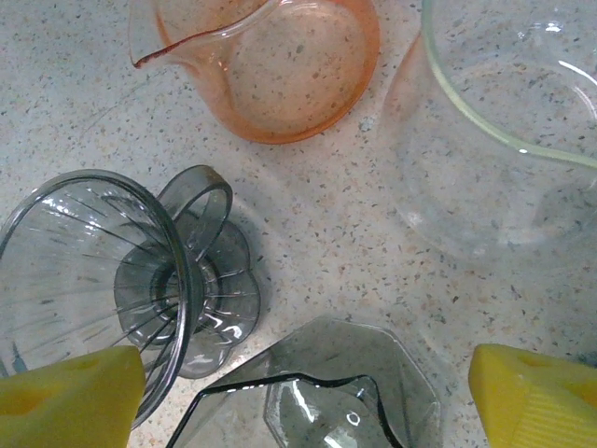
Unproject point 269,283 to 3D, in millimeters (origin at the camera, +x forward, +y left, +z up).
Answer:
(205, 17, -31)

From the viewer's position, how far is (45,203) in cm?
15.5

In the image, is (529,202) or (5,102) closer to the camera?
(529,202)

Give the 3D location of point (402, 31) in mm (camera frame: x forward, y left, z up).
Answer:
(197, -56, 107)

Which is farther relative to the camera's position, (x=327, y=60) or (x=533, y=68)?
(x=327, y=60)

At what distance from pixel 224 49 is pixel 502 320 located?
0.723 ft

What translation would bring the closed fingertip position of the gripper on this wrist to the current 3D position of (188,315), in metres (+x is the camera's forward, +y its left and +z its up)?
(0.035, 0.041, 0.004)

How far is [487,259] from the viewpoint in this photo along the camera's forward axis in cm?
17.3

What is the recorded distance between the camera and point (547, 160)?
0.558 ft

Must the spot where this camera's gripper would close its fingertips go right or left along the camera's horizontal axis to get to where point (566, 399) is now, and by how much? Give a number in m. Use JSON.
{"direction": "right", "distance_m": 0.045}

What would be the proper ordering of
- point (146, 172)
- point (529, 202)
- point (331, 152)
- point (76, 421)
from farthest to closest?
point (146, 172) > point (331, 152) > point (529, 202) > point (76, 421)

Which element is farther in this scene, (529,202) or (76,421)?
(529,202)

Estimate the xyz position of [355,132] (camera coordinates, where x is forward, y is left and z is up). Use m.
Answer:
(0.199, -0.031, 0.052)

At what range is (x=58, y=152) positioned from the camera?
0.266 m

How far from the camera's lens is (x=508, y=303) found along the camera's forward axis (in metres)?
0.168

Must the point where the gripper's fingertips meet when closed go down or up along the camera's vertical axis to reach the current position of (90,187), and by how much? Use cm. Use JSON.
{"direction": "up", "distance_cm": 5.2}

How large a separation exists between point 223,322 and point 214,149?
0.341 feet

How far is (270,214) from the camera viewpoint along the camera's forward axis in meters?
0.209

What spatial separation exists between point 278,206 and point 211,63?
0.106 meters

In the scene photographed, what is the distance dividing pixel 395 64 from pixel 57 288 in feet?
0.681

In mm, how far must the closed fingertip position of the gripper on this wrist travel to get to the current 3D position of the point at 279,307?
110

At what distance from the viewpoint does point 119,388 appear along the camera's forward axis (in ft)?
0.270

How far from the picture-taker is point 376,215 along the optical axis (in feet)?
0.628

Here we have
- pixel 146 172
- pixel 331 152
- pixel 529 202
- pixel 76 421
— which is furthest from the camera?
pixel 146 172

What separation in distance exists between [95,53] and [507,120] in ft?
0.910

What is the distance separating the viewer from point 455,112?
0.185 meters

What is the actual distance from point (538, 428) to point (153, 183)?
0.230m
